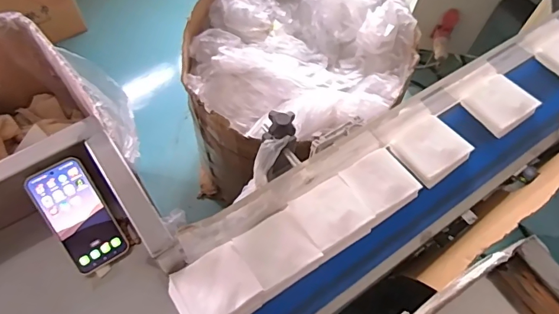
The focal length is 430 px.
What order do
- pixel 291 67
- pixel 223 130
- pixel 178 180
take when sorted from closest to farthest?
pixel 223 130 < pixel 291 67 < pixel 178 180

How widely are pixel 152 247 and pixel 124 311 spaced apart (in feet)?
0.46

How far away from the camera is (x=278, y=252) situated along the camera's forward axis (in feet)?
1.98

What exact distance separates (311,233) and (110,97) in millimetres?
650

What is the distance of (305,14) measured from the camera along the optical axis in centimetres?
126.2

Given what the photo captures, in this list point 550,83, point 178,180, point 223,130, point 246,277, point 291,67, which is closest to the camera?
point 246,277

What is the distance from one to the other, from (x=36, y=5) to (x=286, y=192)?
1.52 metres

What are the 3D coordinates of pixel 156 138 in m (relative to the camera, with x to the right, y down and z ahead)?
(-0.497, -0.076, 1.748)

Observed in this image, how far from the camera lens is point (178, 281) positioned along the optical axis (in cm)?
59.0

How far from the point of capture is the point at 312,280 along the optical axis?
61.2 cm

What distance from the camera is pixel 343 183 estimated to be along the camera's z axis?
65.2cm

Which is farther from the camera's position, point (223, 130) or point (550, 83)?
point (223, 130)

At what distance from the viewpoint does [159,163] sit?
1.70 m

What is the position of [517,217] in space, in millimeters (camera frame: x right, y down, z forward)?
(336, 86, 609)

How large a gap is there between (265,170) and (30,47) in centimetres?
70.9

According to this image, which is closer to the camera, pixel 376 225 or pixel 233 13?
pixel 376 225

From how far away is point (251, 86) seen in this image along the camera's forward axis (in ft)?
3.91

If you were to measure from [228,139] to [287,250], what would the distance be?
0.52 m

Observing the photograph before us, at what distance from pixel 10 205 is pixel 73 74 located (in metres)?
0.34

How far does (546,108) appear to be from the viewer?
2.568 feet

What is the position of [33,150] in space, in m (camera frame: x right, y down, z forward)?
(-0.328, -0.009, 0.576)

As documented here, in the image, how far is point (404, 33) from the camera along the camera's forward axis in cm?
114.6

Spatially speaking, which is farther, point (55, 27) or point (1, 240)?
point (55, 27)
